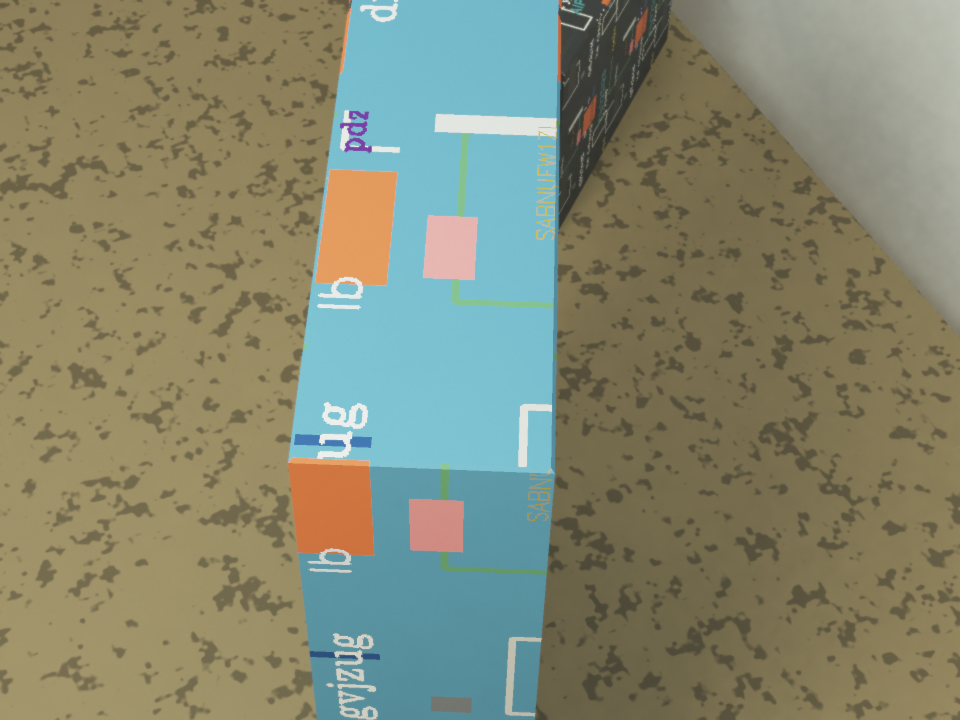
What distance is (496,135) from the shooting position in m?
0.413

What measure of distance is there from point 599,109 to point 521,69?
0.407 metres

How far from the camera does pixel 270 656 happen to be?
2.252 feet

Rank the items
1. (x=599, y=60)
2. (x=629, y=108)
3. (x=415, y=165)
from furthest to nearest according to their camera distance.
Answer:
(x=629, y=108), (x=599, y=60), (x=415, y=165)

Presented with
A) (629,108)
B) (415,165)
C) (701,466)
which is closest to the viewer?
(415,165)

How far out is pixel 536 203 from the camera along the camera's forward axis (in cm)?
40.0

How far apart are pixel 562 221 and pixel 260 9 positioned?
0.714ft

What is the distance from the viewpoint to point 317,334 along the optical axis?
1.227 ft

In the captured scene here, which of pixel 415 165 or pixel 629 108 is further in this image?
pixel 629 108

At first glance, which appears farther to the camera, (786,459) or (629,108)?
(629,108)

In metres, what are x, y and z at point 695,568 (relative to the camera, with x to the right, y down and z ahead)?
(0.087, 0.084, 0.715)

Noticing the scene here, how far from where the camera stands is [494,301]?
1.249ft

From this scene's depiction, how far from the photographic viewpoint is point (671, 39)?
36.30 inches

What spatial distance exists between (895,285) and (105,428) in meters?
0.359

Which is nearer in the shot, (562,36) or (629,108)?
(562,36)

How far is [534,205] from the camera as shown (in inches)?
15.71

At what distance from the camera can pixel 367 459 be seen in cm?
35.3

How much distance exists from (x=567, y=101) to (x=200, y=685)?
291mm

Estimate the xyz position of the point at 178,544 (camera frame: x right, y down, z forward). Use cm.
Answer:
(-12.2, 7.4, 71.9)

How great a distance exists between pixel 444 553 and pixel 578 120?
1.480 ft

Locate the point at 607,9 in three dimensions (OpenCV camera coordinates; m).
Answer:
(0.056, -0.154, 0.783)

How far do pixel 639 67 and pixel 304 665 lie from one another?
1.177 ft

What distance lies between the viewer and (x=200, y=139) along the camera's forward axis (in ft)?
2.851
